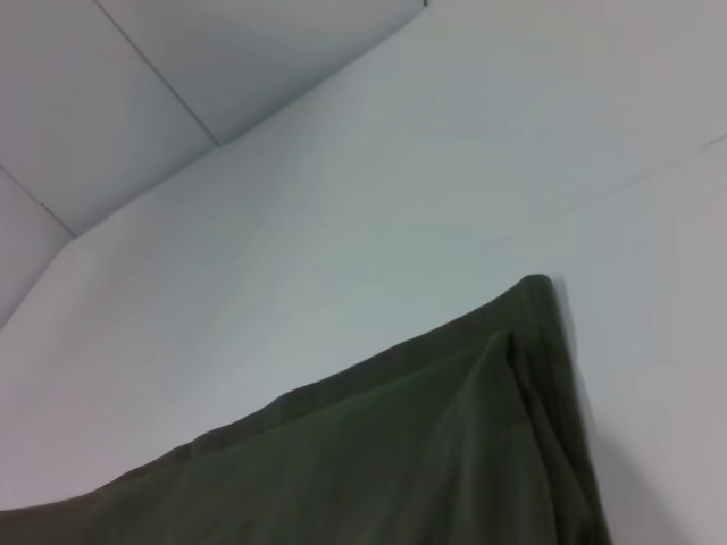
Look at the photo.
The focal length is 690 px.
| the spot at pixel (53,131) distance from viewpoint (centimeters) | 113.2 |
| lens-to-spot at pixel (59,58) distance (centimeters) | 104.1 |
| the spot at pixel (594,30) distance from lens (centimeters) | 58.2 |
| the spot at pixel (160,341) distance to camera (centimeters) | 66.8 |
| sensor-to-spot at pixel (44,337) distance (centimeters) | 92.5 |
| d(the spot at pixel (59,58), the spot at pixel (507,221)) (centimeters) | 85.9 |
